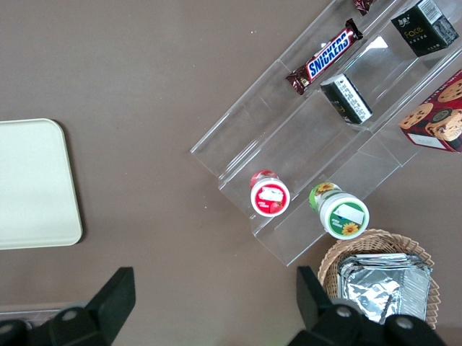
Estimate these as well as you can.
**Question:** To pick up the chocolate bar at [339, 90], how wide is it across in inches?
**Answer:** 1.5 in

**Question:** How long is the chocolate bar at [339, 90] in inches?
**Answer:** 3.1 in

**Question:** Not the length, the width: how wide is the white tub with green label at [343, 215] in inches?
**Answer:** 2.0 in

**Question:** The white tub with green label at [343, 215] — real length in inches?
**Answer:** 3.6 in

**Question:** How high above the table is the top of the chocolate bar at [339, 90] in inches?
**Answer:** 5.6 in

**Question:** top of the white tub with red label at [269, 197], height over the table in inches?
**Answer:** 6.8 in

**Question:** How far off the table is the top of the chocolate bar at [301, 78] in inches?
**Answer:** 2.0 in

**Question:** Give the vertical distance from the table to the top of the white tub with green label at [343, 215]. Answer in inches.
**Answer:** 9.3 in

